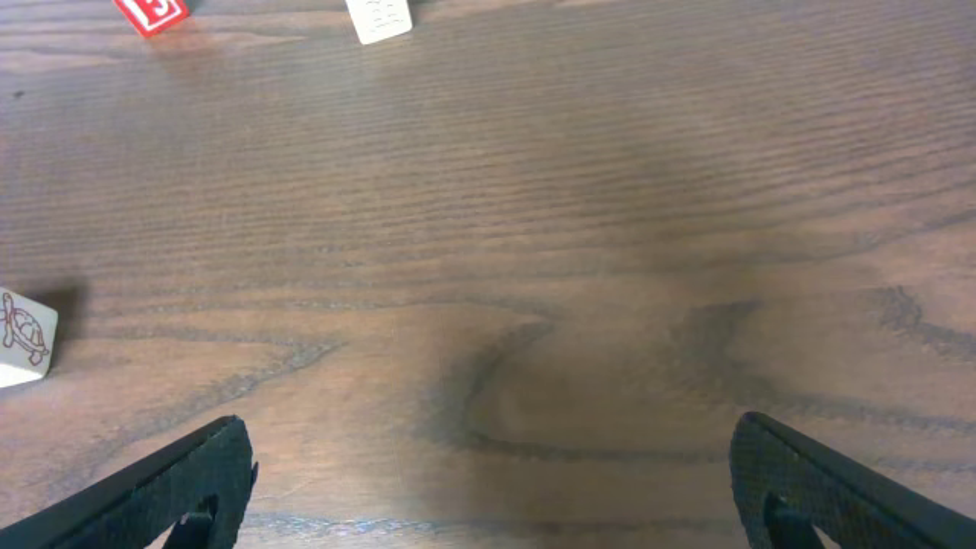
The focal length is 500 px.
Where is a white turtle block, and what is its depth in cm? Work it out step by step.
Position in the image: (23, 336)
Edges: (29, 299), (29, 382)
Span in pixels = 382 − 299 = 83 px
Real span ≈ 3.2 cm
Depth = focal length × real span / span in pixels = 500 × 3.2 / 83 = 19.3 cm
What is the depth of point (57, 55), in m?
0.282
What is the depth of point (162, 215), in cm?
22.7
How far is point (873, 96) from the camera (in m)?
0.227
